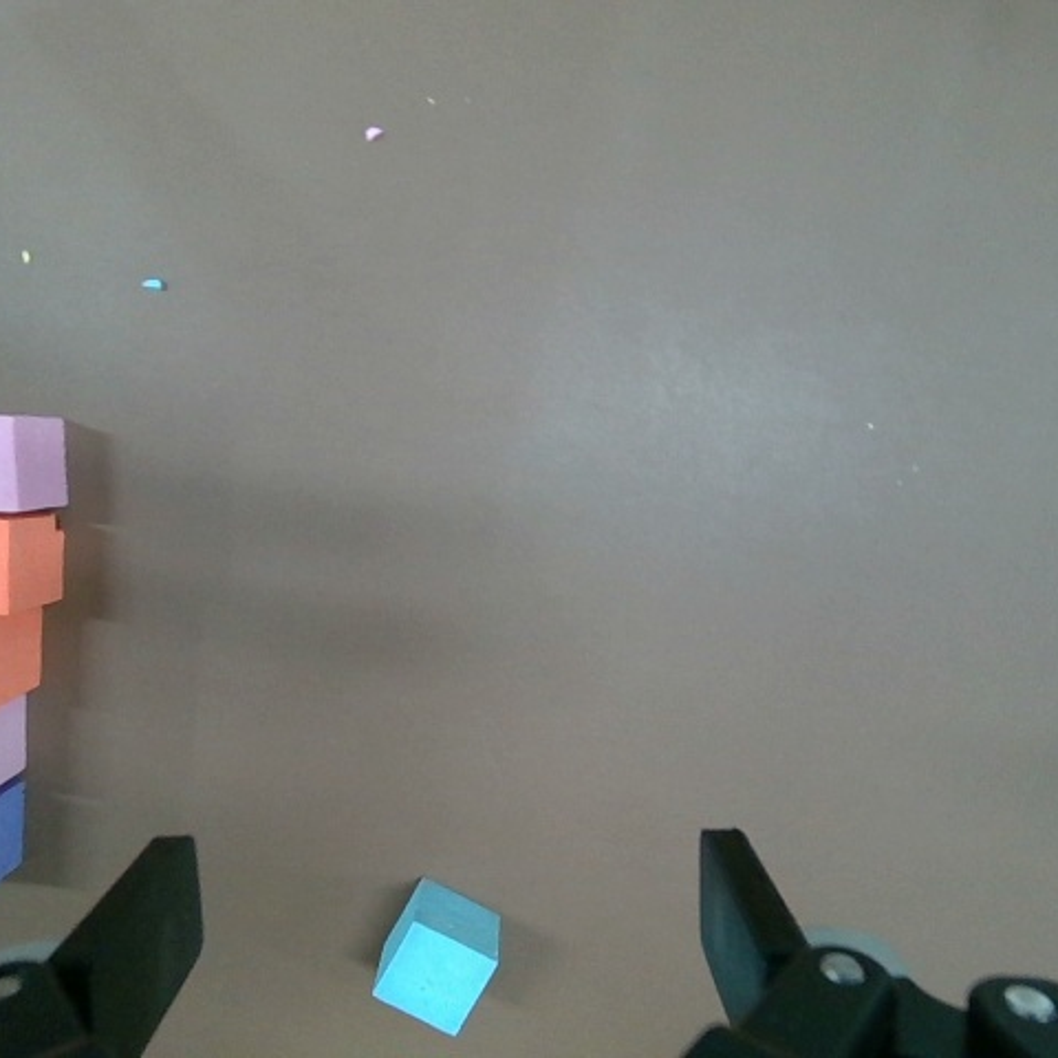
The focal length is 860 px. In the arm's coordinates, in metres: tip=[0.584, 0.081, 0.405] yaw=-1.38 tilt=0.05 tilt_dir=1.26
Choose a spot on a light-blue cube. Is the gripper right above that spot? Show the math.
Light-blue cube: pixel (441, 948)
Going straight down, the gripper lands at: (512, 564)
Gap right in the picture ≈ -0.047 m
Gap up in the picture ≈ -0.238 m
Picture right, in the arm's axes = (cos(yaw), sin(yaw)) = (cos(-1.38), sin(-1.38)) = (0.190, -0.982)
Picture up, in the arm's axes = (-sin(yaw), cos(yaw)) = (0.982, 0.190)
Move = gap right × picture right + gap up × picture up = -0.047 × (0.190, -0.982) + (-0.238) × (0.982, 0.190) = (-0.243, 0.001) m
New position = tip + move = (0.584, 0.081) + (-0.243, 0.001) = (0.341, 0.082) m
Length of the move = √((-0.243)² + 0.001²) = 0.243 m
Lined up (within 0.02 m)? 0.243 ≥ 0.02, so no
